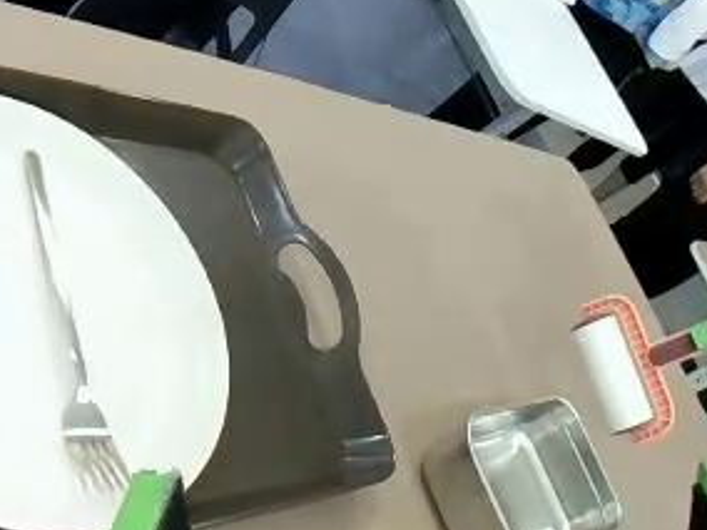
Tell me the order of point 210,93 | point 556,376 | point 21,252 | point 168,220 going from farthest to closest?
point 556,376 > point 210,93 > point 168,220 > point 21,252

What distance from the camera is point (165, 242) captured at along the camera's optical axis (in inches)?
21.42

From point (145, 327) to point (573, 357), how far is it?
0.556m

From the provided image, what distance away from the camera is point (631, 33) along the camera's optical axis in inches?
82.37

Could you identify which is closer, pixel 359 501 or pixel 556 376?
pixel 359 501

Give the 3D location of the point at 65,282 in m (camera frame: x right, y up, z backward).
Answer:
(-0.161, -0.010, -0.488)

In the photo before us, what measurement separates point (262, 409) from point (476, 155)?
54.2 centimetres

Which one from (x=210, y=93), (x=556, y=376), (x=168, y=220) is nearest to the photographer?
(x=168, y=220)

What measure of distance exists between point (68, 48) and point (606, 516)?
1.821 feet

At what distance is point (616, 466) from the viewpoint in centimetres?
87.4

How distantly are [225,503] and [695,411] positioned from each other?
82.6 cm

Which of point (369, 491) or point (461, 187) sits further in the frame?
point (461, 187)

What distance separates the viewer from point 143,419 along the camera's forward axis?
0.474 metres

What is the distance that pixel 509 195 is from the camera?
1.026m

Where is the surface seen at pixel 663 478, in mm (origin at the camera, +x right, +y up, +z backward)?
(339, -239, -940)

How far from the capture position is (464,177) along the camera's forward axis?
0.962m

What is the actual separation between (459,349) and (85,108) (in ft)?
1.249

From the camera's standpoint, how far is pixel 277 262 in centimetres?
64.9

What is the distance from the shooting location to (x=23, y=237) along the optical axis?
18.98 inches

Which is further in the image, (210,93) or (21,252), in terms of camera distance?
(210,93)

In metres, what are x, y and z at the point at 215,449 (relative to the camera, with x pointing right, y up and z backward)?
(-0.081, -0.107, -0.517)

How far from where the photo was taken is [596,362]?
30.40 inches

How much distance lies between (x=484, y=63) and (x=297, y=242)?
2.532 ft
